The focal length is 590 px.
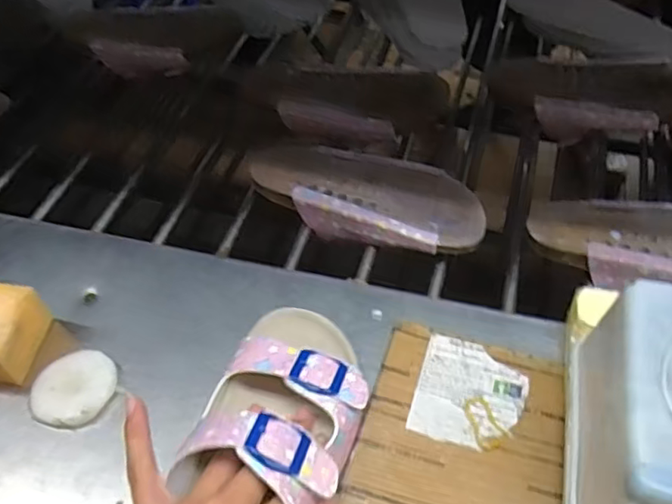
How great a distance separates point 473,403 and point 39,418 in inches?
11.33

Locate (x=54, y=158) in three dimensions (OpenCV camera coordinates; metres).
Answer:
(-0.292, -0.097, 0.638)

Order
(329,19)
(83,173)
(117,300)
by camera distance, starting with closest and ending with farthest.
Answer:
(117,300) → (83,173) → (329,19)

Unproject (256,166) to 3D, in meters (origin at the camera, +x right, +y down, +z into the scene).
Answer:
(-0.073, -0.079, 0.557)

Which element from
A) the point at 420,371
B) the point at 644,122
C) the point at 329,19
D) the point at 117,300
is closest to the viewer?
the point at 420,371

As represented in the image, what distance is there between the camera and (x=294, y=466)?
1.016ft

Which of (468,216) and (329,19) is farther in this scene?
(329,19)

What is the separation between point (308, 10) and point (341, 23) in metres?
0.045

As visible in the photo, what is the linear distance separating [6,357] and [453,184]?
36.9cm

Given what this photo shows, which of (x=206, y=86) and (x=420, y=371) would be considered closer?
(x=420, y=371)

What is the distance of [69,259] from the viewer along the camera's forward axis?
0.492 m

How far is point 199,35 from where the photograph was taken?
2.369ft

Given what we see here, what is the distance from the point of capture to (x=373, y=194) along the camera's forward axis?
520 millimetres

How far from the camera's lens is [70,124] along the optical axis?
0.655 meters

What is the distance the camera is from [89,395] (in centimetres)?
41.1

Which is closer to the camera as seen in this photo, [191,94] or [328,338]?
[328,338]

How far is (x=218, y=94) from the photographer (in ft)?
2.194

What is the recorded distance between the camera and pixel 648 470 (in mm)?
243

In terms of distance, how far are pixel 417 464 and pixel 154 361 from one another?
0.203 m

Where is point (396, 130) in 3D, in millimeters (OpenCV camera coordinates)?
(62, -124, 597)

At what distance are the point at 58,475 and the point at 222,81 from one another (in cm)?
44.7

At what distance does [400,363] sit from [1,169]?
47.9cm

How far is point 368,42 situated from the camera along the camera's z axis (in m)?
0.733
